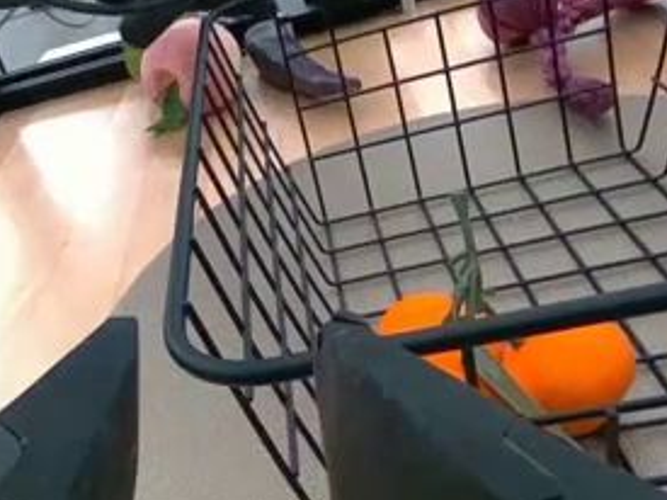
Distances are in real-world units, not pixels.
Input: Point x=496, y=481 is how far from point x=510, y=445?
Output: Approx. 6 millimetres.
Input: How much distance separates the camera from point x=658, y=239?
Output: Approx. 375 millimetres.
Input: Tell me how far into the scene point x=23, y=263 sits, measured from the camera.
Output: Approx. 472 millimetres.
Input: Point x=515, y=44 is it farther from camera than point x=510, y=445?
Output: Yes.
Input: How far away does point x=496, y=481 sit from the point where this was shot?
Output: Approx. 66 millimetres.
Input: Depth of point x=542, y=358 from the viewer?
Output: Approx. 258 millimetres.
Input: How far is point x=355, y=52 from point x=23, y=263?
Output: Approx. 323 millimetres.
